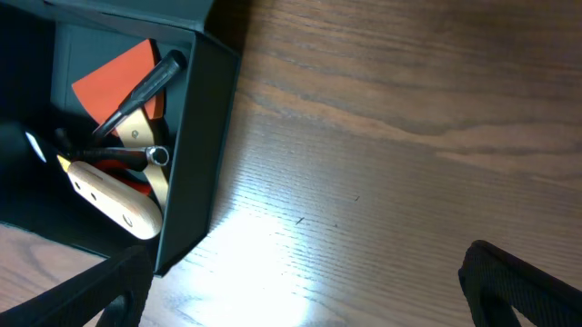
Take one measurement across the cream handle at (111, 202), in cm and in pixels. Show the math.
Physical size ≈ 2.7 cm
Edges: (104, 213), (124, 184)
Size in pixels = √((124 − 104)² + (213 − 184)²) = 35 px
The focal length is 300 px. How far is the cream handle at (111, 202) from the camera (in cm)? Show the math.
Depth = focal length × physical size ÷ size in pixels = 300 × 2.7 ÷ 35 = 23.1 cm
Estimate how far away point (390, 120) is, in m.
0.255
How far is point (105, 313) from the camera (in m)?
0.072
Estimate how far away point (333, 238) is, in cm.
27.9
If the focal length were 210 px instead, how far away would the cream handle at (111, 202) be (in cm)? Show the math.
Depth = focal length × physical size ÷ size in pixels = 210 × 2.7 ÷ 35 = 16.2 cm
